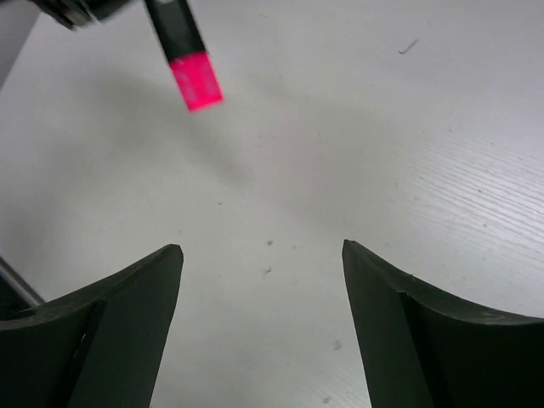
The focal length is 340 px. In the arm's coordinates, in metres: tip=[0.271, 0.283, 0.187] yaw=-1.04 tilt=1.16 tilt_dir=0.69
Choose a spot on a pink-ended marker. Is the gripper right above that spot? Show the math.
Pink-ended marker: at (176, 29)
Where the gripper would land: (333, 270)
Error right in the picture ≈ -0.055 m
Error up in the picture ≈ 0.135 m
Picture right, in the arm's axes = (cos(yaw), sin(yaw)) = (cos(-1.04), sin(-1.04)) = (0.506, -0.862)
Picture up, in the arm's axes = (-sin(yaw), cos(yaw)) = (0.862, 0.506)
Move = error right × picture right + error up × picture up = -0.055 × (0.506, -0.862) + 0.135 × (0.862, 0.506) = (0.089, 0.116) m
New position = tip + move = (0.271, 0.283) + (0.089, 0.116) = (0.360, 0.399) m
Distance to move = √(0.089² + 0.116²) = 0.146 m
Lined up (within 0.02 m)? 0.146 ≥ 0.02, so no
